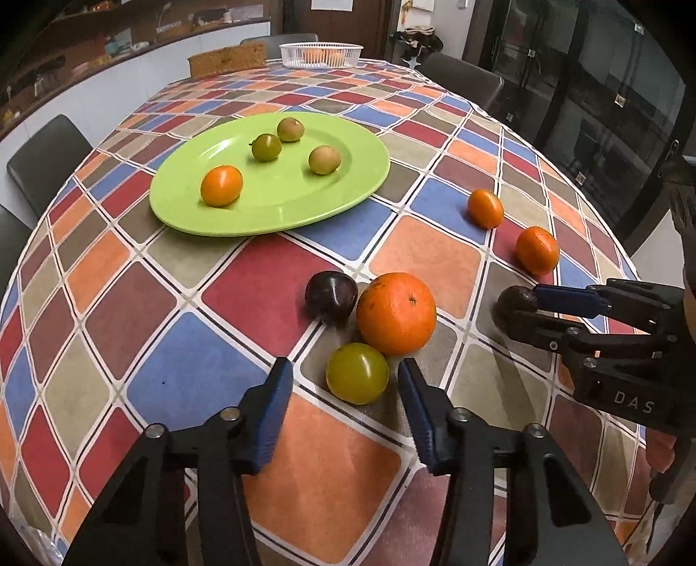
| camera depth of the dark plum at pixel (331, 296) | 13 cm. |
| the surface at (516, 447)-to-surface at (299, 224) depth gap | 10 cm. |
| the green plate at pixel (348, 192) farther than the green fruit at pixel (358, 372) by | 7 cm. |
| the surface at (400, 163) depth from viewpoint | 25 cm. |
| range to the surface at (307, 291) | 14 cm. |
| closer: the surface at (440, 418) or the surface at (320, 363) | The surface at (440, 418). |
